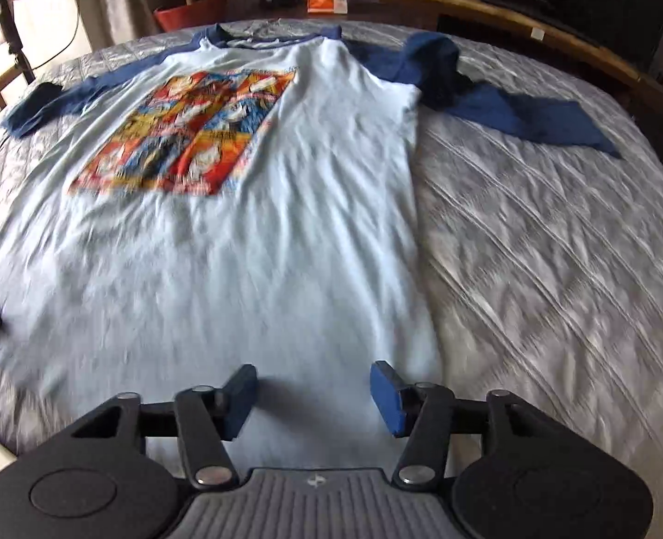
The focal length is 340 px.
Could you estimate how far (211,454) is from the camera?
0.060 meters

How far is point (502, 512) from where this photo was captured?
41 mm

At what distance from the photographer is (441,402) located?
8.7cm

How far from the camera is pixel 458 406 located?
0.278ft

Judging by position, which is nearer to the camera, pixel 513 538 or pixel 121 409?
pixel 513 538

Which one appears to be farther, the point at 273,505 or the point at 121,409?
the point at 121,409

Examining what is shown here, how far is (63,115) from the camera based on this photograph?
0.308 metres

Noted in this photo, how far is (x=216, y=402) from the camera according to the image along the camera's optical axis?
92mm

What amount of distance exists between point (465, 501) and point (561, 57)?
1166mm

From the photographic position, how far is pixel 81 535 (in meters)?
0.029

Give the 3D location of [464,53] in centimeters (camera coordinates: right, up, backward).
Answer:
(18.9, 31.5, -39.2)

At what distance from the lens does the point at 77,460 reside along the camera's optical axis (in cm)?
4.7

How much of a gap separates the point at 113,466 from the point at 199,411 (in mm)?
31

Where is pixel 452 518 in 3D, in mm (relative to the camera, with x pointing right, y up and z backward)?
(21, -40, -43)

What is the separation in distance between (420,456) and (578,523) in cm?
3.6

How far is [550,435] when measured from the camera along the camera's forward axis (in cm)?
6.4

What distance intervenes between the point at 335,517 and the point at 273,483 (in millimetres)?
14

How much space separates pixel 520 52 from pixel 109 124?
102.5 centimetres

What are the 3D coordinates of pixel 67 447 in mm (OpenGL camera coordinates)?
(-58, -37, -50)

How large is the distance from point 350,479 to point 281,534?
0.018m

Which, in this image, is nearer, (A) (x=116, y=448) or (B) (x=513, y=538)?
(B) (x=513, y=538)
